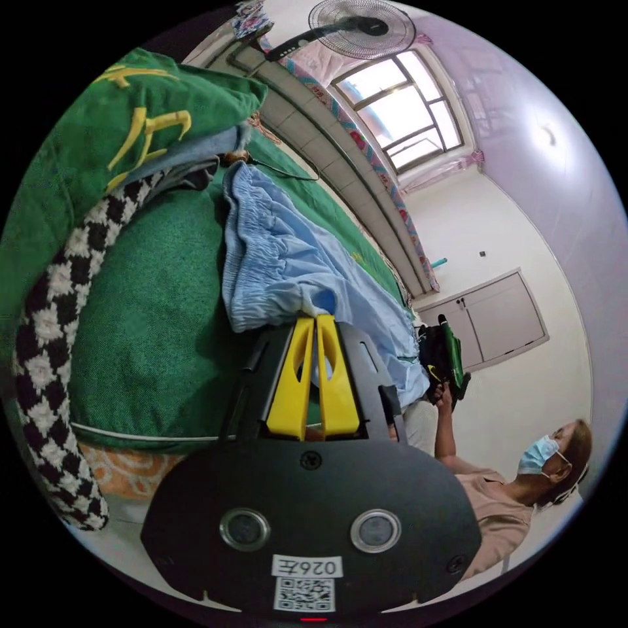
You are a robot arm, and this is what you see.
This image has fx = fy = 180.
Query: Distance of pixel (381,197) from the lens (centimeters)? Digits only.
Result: 135.9
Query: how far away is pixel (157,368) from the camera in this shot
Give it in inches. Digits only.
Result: 4.7
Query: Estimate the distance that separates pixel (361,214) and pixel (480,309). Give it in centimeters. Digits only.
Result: 234.0
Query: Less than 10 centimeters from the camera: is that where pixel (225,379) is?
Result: No.
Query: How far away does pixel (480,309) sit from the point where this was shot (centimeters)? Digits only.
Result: 217.0
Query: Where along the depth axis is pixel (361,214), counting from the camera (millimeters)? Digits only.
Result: 1529
